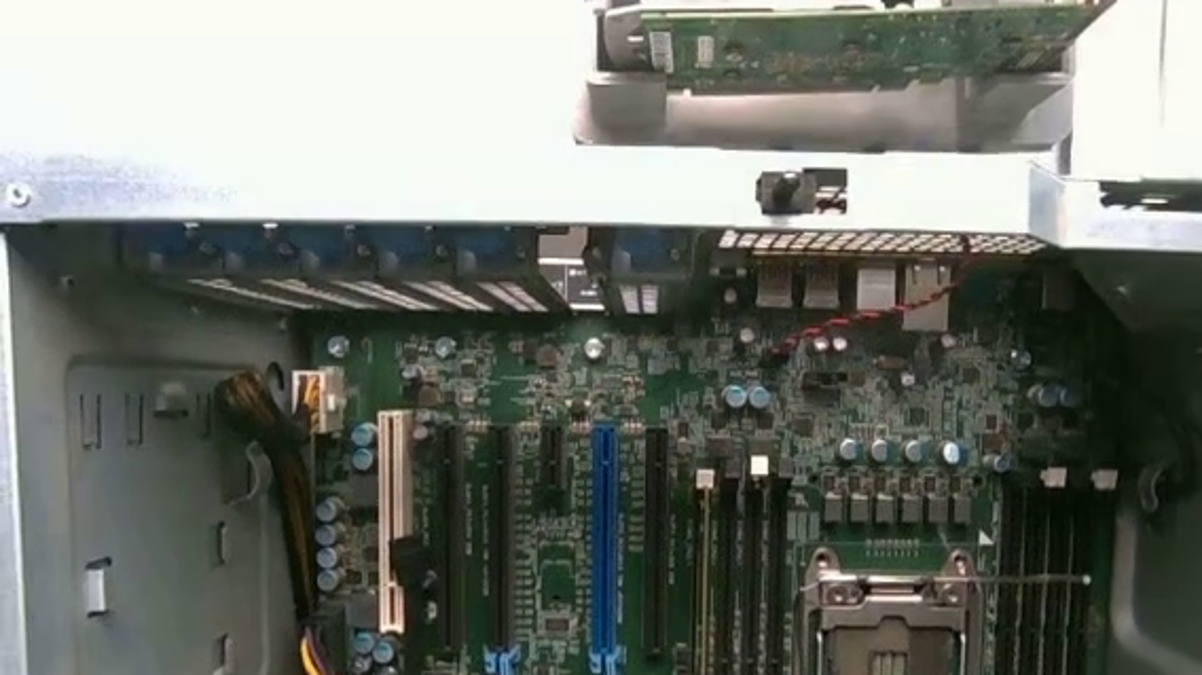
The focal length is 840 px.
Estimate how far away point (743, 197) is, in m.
0.180
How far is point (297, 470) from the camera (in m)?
0.310
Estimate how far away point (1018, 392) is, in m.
0.336
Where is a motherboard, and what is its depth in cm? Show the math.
Pixel: (585, 519)
Opposite edges: (317, 576), (1093, 532)
Size in pixels = sqrt((1093 - 317)**2 + (576 - 532)**2) = 777 px
Real size ~ 31.1 cm
Distance from the camera = focal length * real size / size in pixels = 840 * 31.1 / 777 = 33.6 cm
